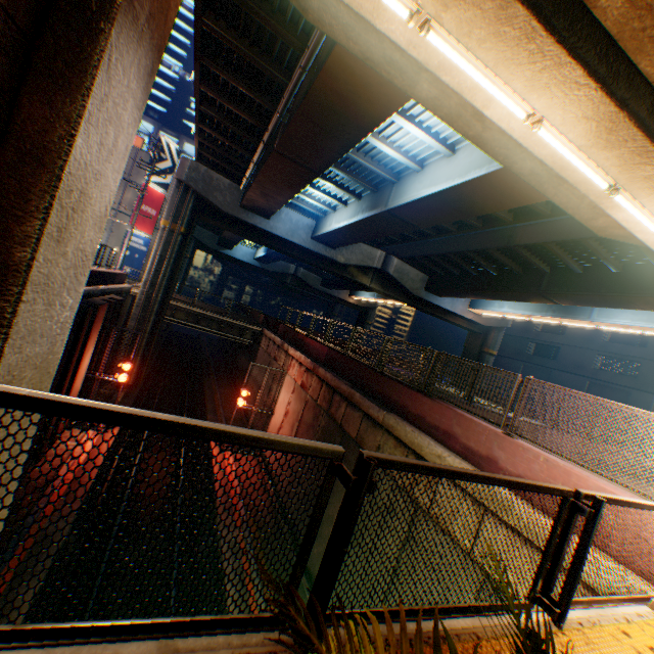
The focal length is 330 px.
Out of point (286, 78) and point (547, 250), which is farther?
point (547, 250)

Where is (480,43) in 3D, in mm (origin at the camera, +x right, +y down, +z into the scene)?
(2105, -3882, 4477)

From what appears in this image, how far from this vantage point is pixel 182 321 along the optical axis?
26.2 m

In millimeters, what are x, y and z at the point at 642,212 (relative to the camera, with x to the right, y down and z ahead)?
(6470, -2359, 6711)

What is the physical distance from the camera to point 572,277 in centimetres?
1772

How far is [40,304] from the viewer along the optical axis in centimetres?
284

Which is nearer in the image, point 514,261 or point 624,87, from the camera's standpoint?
point 624,87

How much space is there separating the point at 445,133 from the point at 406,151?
204 centimetres

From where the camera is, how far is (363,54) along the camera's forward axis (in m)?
6.05

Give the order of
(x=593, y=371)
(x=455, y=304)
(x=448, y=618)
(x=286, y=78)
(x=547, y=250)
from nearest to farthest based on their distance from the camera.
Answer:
(x=448, y=618) → (x=286, y=78) → (x=547, y=250) → (x=455, y=304) → (x=593, y=371)

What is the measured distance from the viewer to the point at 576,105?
491 cm

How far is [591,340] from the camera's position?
35.1 metres

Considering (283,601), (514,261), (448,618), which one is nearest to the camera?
(283,601)

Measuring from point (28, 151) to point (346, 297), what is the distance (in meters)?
52.9

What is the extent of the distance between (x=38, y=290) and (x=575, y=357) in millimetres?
44698

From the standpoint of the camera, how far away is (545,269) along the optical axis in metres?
19.0

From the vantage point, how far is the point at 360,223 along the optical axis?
17656 millimetres

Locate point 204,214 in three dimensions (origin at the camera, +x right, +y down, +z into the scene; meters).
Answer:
(-8.53, -7.89, 22.84)

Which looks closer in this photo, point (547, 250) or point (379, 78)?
point (379, 78)

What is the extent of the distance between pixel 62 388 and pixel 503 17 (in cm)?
1537

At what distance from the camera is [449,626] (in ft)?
8.52

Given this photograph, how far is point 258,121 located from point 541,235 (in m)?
14.4

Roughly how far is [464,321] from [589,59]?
30.4 m
